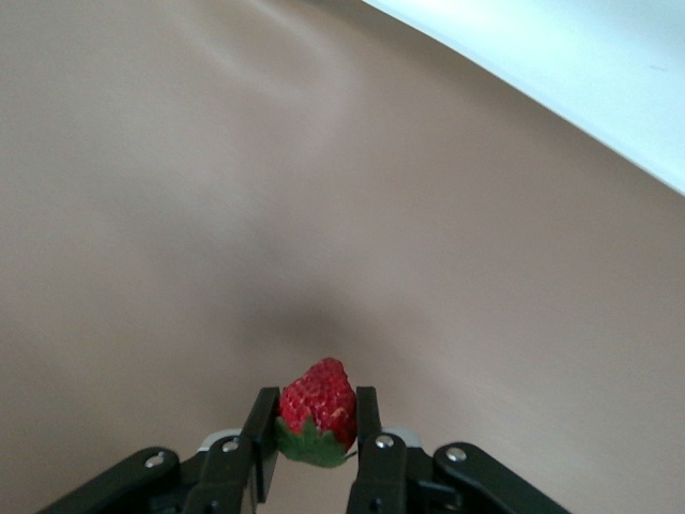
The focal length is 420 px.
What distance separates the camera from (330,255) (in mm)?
295

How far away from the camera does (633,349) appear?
0.841 feet

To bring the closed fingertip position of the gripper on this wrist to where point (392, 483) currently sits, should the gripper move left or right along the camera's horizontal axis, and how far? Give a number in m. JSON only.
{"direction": "right", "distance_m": 0.022}

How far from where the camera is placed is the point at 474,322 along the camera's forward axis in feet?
0.892

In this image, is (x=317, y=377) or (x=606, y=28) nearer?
(x=317, y=377)

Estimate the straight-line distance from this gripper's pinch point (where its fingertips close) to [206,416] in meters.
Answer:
0.149

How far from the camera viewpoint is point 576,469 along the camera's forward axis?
0.799 ft

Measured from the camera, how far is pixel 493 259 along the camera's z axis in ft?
0.922

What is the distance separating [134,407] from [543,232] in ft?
1.006

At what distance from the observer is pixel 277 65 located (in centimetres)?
34.1

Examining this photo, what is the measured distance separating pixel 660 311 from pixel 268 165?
0.939 ft

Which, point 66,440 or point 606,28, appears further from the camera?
point 606,28

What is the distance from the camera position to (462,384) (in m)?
0.263

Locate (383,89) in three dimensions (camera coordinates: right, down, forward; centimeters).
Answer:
(3.0, -13.3, 32.3)

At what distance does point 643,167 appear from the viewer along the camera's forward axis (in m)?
0.283

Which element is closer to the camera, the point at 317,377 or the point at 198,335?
the point at 317,377

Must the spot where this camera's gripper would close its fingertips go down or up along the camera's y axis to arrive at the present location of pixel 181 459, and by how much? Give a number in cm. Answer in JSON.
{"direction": "down", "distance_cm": 7.4}

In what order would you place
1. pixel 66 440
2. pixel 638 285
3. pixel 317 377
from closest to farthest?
1. pixel 317 377
2. pixel 638 285
3. pixel 66 440

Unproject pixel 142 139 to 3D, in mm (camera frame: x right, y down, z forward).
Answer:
(-166, -97, 337)

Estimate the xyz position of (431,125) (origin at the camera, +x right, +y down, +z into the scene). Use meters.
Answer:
(0.065, -0.100, 0.311)

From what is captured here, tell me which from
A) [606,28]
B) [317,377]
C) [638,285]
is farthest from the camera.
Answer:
[606,28]

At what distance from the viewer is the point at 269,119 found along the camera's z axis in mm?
329

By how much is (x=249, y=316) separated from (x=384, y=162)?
0.489ft

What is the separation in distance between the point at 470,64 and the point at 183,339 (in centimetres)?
29.8

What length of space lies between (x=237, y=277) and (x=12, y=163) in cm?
23.1

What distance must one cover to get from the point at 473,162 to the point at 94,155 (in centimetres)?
30.3

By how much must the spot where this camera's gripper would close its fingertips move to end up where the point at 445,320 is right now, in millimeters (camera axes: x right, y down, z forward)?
(77, -19, 111)
